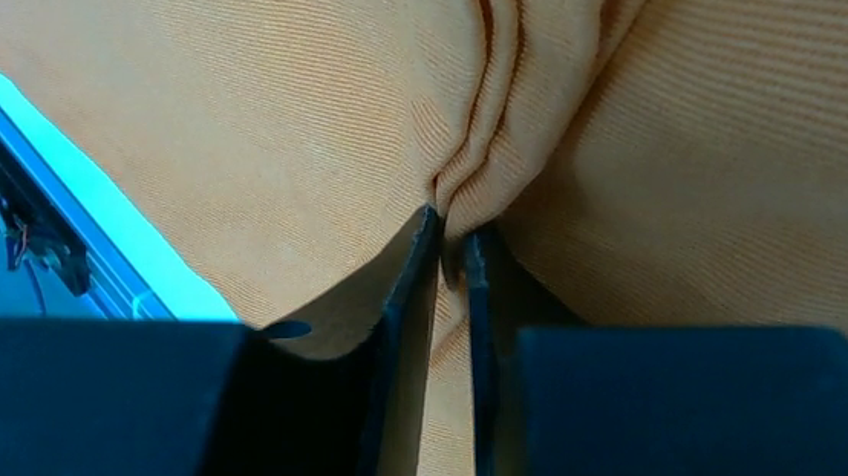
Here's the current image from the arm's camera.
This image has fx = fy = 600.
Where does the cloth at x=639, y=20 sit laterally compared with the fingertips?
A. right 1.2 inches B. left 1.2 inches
A.
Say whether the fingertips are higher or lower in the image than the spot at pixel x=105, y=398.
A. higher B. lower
A.
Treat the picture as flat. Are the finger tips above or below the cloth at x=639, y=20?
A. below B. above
A.
